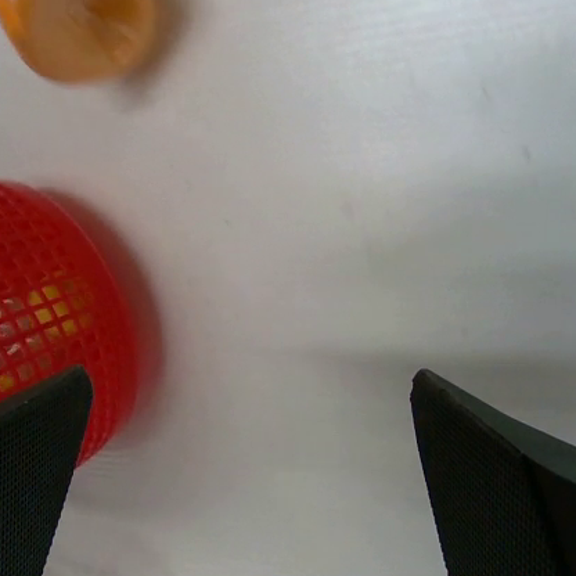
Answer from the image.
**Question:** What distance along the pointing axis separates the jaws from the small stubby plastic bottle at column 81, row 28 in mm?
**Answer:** 176 millimeters

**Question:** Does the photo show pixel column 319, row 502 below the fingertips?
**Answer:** yes

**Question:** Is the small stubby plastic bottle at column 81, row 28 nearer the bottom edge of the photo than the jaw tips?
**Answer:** no

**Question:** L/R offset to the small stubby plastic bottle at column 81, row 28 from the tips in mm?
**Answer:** left 83 millimeters

